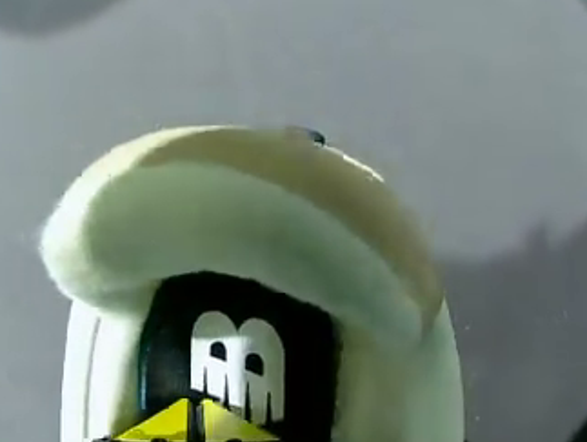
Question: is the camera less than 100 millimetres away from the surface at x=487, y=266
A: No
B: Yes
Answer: A: No

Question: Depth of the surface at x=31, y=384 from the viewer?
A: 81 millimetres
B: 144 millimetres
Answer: B: 144 millimetres

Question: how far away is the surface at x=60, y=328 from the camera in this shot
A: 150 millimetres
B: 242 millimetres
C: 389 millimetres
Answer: A: 150 millimetres

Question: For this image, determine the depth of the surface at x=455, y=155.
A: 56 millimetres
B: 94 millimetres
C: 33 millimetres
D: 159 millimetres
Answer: D: 159 millimetres

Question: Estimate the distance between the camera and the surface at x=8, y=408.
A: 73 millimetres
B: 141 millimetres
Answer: B: 141 millimetres

